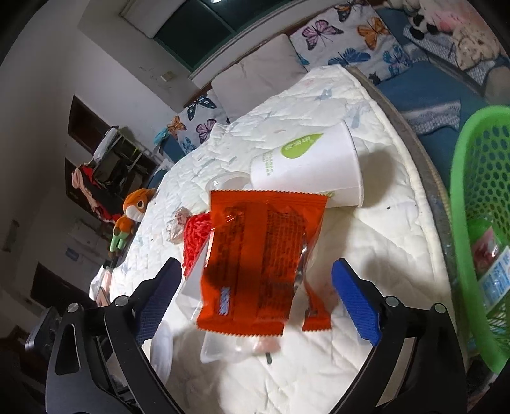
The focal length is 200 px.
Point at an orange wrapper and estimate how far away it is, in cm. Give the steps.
Position in the image: (261, 231)
Endpoints: (207, 256), (304, 268)
Size in the image = sqrt((304 - 207)^2 + (268 - 256)^2) = 98 px
Physical size: about 6.6 cm
Distance from the camera = focal length * physical size / size in the image = 200 * 6.6 / 98 = 13.5 cm
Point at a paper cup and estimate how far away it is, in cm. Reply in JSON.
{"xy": [319, 163], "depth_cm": 12.9}
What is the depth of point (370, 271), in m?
0.126
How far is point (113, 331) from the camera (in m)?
0.047
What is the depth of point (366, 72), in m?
0.697
